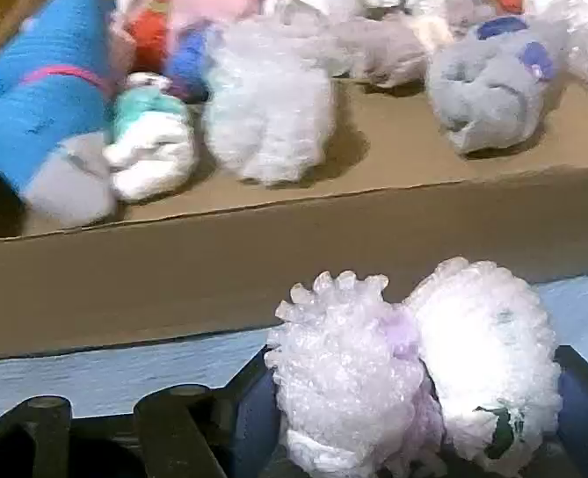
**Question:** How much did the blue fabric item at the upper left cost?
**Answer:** Can't tell from the photo

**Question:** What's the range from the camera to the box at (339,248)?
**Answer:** The box at (339,248) sits 0.174 meters from the camera.

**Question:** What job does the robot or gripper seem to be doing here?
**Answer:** It seems to be handling rolled-up socks, perhaps moving them into or out of the cardboard box.

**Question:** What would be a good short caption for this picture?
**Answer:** Gripper with fluffy rolled socks by a cardboard box

